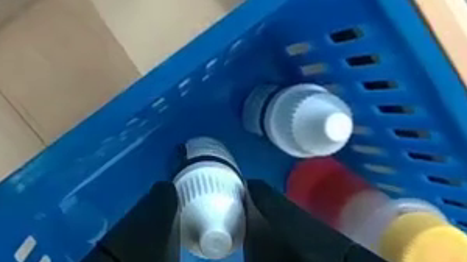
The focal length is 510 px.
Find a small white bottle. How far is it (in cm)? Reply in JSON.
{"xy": [296, 114], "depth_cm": 11.7}
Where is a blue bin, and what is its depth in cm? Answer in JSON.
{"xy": [327, 28], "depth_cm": 11.6}
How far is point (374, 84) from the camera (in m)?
0.118
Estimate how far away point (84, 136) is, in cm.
9.4
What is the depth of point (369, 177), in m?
0.147
